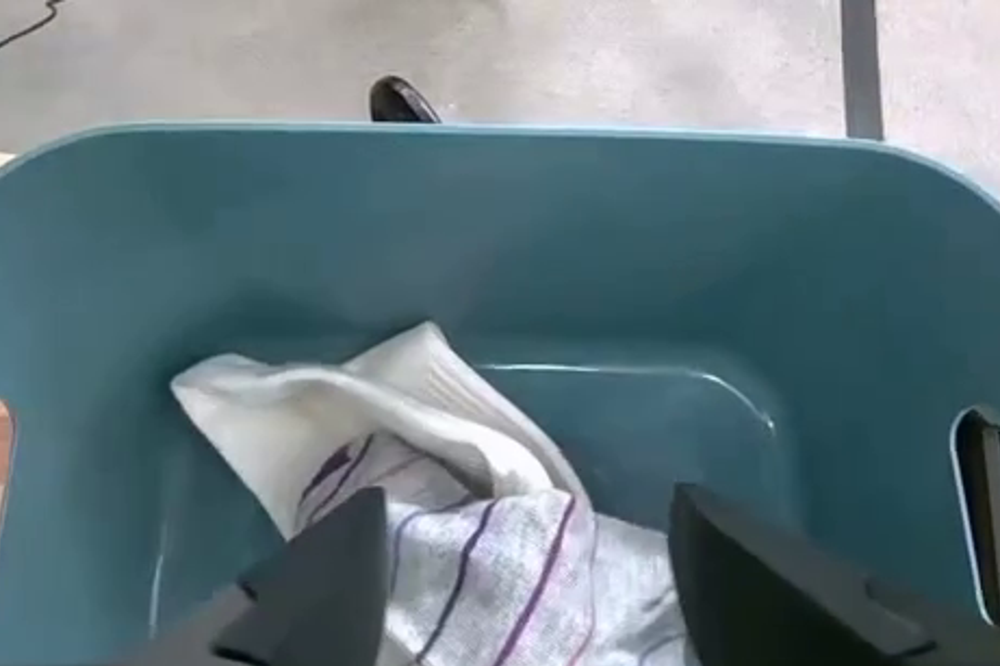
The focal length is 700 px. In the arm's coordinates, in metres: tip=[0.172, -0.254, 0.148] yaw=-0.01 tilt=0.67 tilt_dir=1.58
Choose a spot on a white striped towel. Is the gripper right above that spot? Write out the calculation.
White striped towel: pixel (460, 567)
Where the gripper would land: (517, 562)
Error right in the picture ≈ -0.017 m
Error up in the picture ≈ -0.001 m
Picture right, in the arm's axes = (cos(yaw), sin(yaw)) = (cos(-0.01), sin(-0.01)) = (1.000, -0.010)
Picture up, in the arm's axes = (-sin(yaw), cos(yaw)) = (0.010, 1.000)
Move = error right · picture right + error up · picture up = -0.017 · (1.000, -0.010) + (-0.001) · (0.010, 1.000) = (-0.017, -0.001) m
Goal = tip + move = (0.172, -0.254) + (-0.017, -0.001) = (0.155, -0.255) m
Length of the move = √((-0.017)² + (-0.001)²) = 0.017 m
Lined up (within 0.02 m)? 0.017 < 0.02, so yes
